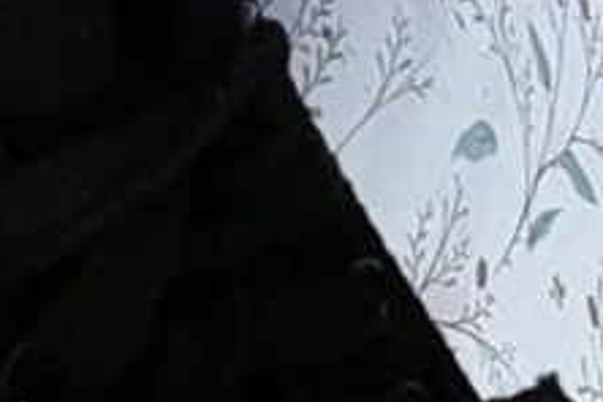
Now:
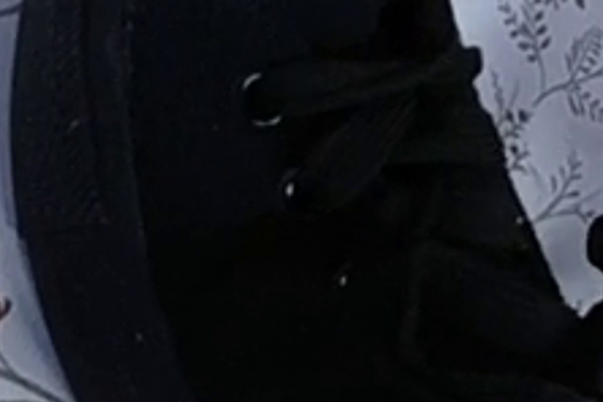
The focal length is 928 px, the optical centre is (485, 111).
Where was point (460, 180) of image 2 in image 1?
[285, 274]
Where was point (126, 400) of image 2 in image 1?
out of view
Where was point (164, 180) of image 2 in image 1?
out of view
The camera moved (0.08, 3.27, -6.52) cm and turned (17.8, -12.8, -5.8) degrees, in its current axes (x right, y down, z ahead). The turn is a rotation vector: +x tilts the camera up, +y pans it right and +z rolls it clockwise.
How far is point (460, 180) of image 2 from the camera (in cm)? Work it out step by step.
Same point in image 1: (285, 274)
Lens distortion: small
With the camera's turn undone = (285, 274) rotated by (-17.8, 12.8, 5.8) degrees = (455, 578)
Parallax in y = 578 - 180 = 398 px
Pixels from centre = 578 - 111 = 467 px
Depth = (focal length · move down - pixels from centre · move ahead) / parallax = (928 · 3.27 - 467 · (-6.52)) / 398 = (3034.56 - (-3044.84)) / 398 = 6079.4 / 398 = 15.3 cm
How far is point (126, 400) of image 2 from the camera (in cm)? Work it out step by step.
Same point in image 1: out of view, so can't triangulate
Estimated depth ≈ 12.5 cm
